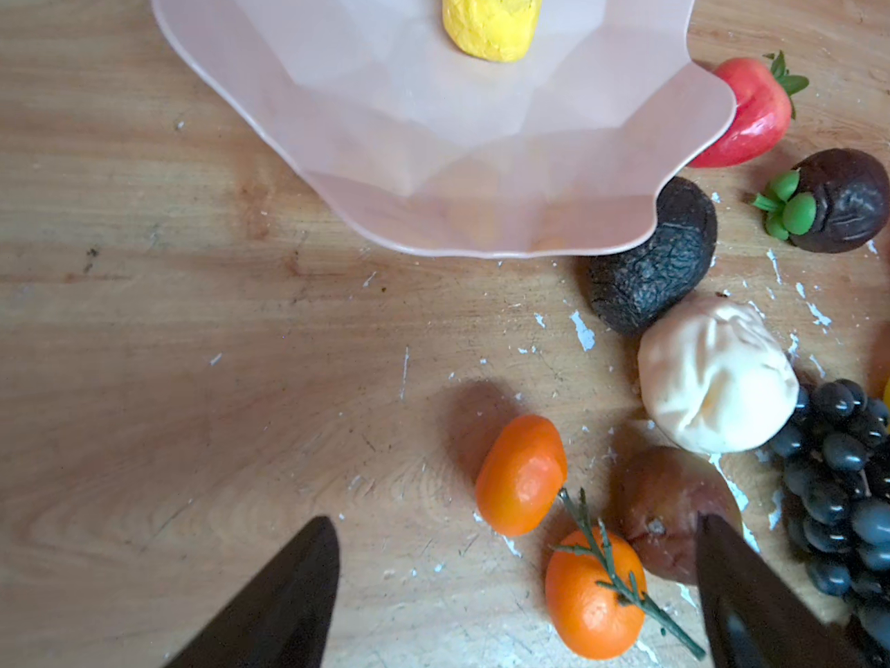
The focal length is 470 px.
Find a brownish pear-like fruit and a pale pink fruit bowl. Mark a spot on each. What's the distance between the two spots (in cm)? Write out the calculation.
Brownish pear-like fruit: pixel (665, 506), depth ~ 18.7 cm
Pale pink fruit bowl: pixel (342, 89), depth ~ 21.8 cm
Gap across the image ~ 22.0 cm
Depth gap = 21.8 - 18.7 = 3.1 cm
Straight-line distance = sqrt(gap across the image**2 + depth gap**2) = sqrt(22.0**2 + 3.1**2) = 22.2 cm
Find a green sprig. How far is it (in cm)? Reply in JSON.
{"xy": [623, 587], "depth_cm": 17.5}
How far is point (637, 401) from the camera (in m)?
0.244
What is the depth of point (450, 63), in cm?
25.5
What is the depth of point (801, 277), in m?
0.313
